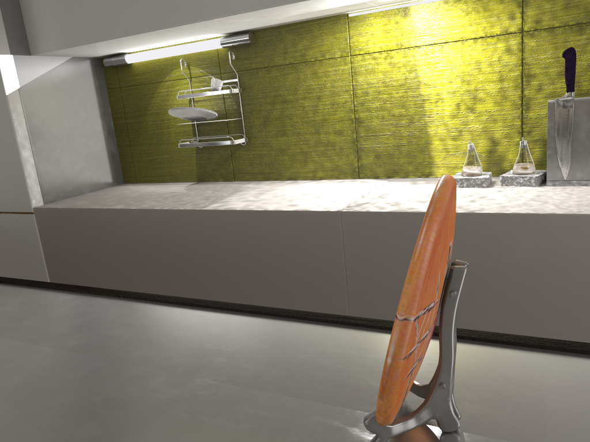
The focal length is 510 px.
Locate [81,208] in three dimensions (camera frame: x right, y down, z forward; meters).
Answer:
(-0.75, -0.04, 1.78)

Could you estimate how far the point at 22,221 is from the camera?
6.39ft

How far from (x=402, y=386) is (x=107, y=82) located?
7.17 feet

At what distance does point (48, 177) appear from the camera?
196 cm

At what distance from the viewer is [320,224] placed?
1371mm

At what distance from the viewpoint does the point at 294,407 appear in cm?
43

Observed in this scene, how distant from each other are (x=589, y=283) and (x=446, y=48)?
0.81 meters

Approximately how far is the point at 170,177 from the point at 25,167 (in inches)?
21.5

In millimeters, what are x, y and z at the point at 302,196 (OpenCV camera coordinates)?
(22, -76, 1582)

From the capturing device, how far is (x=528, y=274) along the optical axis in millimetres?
1160

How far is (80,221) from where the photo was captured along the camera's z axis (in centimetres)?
180

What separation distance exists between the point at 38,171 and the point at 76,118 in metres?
0.28

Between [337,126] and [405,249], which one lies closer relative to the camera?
[405,249]

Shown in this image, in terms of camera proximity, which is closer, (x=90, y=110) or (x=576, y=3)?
(x=576, y=3)

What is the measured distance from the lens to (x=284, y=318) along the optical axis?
612mm

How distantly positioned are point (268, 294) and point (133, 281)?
0.54 metres

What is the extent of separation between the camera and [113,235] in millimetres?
1745

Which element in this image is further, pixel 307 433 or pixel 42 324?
pixel 42 324

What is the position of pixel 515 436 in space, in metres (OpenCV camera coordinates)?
(0.16, 0.16, 0.37)

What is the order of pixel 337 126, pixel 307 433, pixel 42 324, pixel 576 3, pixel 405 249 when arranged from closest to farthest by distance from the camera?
pixel 307 433 → pixel 42 324 → pixel 405 249 → pixel 576 3 → pixel 337 126

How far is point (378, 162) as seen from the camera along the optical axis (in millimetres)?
1737

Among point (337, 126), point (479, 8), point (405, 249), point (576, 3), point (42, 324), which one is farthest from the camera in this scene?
point (337, 126)

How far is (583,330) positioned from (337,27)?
1.15 m
